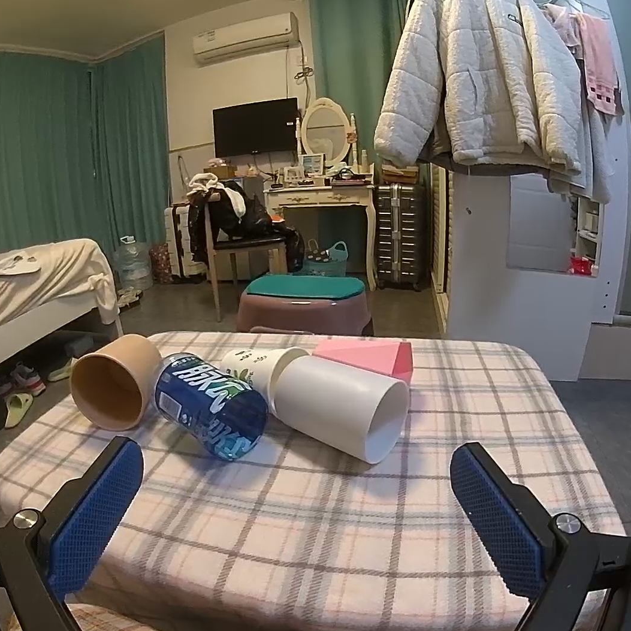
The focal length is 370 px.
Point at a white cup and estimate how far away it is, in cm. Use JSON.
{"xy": [353, 409], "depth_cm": 26.9}
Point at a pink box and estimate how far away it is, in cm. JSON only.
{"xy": [390, 358], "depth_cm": 34.1}
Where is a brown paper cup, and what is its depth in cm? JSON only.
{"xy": [111, 385], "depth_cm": 39.6}
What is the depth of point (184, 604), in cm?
19.6
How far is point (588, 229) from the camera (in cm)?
220.1
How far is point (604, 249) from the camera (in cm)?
100.7
